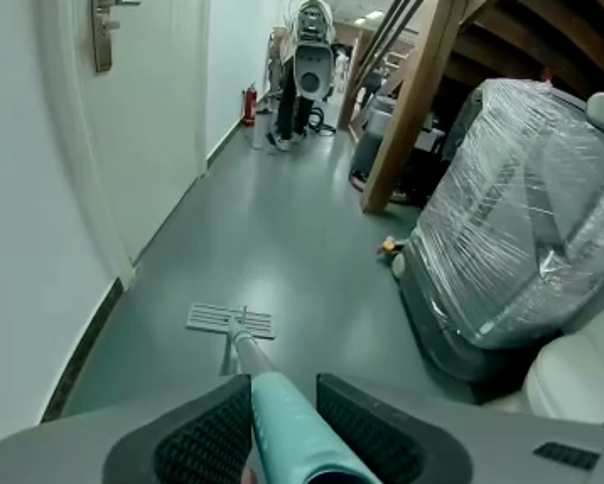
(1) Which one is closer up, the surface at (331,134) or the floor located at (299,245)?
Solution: The floor located at (299,245)
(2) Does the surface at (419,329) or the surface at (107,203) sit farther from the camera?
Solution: The surface at (419,329)
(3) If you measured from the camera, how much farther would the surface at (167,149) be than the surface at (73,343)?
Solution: About 0.62 meters
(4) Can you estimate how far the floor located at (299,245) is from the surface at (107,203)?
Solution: About 1.10 meters
